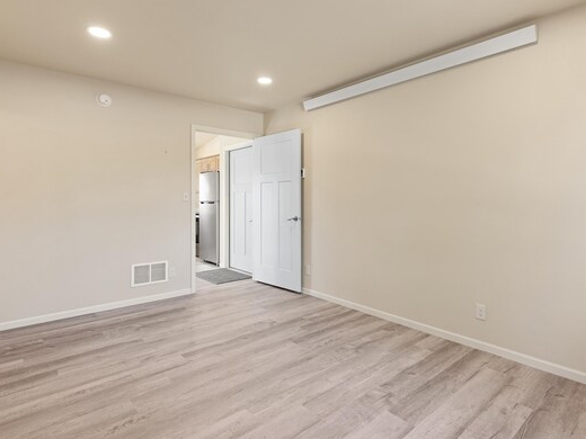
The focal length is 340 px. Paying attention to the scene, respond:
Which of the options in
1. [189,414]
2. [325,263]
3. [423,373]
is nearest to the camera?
[189,414]

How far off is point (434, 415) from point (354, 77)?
9.97ft

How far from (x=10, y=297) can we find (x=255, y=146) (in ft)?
10.3

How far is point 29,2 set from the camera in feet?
7.24

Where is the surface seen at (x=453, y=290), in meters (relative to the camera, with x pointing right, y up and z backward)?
(1.37, -0.61, -2.86)

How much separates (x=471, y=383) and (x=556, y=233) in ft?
3.85

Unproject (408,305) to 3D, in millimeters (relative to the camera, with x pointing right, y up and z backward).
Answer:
(1098, -816, -3194)

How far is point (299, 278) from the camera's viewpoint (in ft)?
14.0

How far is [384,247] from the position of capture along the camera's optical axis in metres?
3.38

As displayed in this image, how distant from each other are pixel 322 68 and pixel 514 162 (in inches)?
73.9

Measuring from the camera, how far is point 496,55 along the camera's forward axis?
2531 millimetres

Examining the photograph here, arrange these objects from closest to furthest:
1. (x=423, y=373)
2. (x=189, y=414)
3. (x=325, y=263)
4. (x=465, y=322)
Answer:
1. (x=189, y=414)
2. (x=423, y=373)
3. (x=465, y=322)
4. (x=325, y=263)

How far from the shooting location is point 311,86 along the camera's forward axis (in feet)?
12.4

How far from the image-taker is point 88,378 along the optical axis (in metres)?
2.31

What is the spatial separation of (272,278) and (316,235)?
97cm

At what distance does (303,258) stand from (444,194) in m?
1.97

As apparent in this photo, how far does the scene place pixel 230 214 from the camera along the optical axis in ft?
19.1

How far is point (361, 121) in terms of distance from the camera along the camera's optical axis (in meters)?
3.58

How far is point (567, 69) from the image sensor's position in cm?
221

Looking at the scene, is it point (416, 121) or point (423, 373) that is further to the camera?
point (416, 121)

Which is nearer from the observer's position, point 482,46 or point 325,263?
point 482,46

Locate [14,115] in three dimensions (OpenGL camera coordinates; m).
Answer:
(-2.56, 0.96, -3.15)
